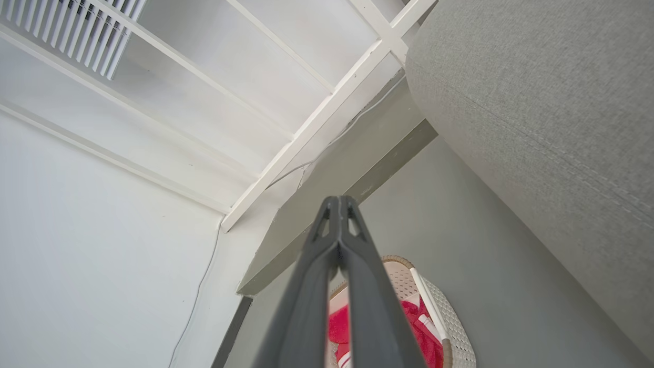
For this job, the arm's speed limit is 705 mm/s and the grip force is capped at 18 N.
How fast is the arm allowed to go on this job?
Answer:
The arm may go no faster than 705 mm/s.
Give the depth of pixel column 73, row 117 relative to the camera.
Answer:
Maybe 74.6 centimeters.
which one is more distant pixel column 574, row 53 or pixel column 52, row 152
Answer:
Looks like pixel column 52, row 152.
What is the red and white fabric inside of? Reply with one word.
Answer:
Basket
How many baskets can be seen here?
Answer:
One
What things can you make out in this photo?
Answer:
Basket with red cloth, grey upholstered furniture, white frame, cables, gripper
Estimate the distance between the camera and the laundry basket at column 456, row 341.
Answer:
Its depth is about 34.7 centimeters.
